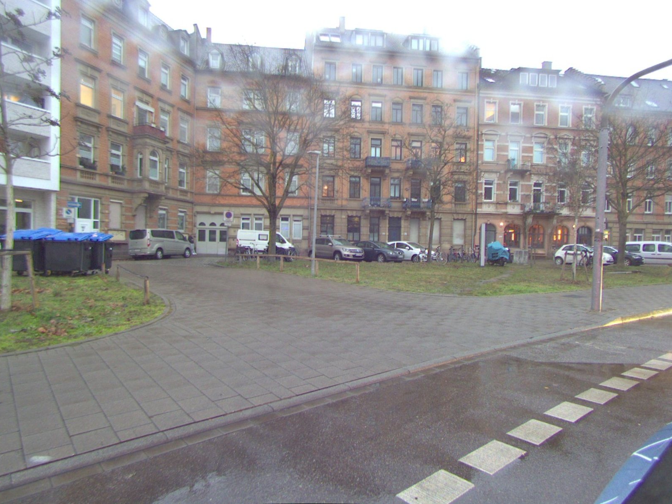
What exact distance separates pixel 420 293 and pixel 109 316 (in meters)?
7.53

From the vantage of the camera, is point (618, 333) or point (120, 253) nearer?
point (618, 333)

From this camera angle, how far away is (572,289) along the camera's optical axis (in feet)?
46.1

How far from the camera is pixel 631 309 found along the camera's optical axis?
34.7ft

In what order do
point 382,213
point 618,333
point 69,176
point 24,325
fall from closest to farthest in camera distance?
point 24,325, point 618,333, point 69,176, point 382,213

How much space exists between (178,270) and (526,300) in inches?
528

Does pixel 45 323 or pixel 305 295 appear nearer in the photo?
pixel 45 323

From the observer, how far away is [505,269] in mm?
22573

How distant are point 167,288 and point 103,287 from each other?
1633mm

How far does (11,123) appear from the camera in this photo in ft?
22.0

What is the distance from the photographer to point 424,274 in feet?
60.0

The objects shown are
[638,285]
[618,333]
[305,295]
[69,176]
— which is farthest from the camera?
[69,176]

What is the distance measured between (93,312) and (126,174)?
80.9 ft

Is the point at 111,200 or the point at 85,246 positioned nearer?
the point at 85,246

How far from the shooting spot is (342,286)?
1240cm

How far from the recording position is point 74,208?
902 inches

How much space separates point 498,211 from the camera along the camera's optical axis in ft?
134

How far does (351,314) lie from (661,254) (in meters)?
31.5

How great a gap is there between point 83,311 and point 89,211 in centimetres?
2226

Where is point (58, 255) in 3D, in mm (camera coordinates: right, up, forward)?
(-9160, -106, 13263)

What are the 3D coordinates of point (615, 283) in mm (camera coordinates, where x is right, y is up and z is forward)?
(10911, -1175, 17019)

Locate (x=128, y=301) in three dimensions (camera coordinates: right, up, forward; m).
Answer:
(-4.47, -1.03, 8.75)

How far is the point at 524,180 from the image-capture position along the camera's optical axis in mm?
41405
